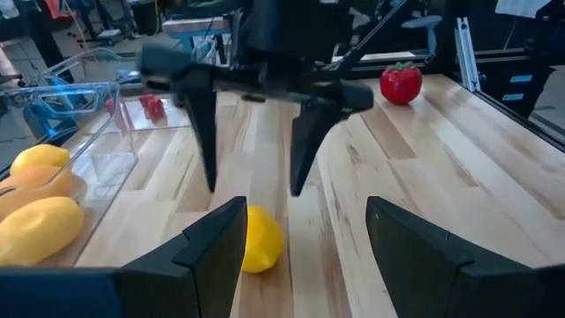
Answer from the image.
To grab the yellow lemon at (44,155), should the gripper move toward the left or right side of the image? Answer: Left
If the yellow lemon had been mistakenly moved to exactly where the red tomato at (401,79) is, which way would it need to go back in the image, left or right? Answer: Left
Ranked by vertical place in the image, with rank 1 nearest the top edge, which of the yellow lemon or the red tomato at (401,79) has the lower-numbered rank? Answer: The red tomato
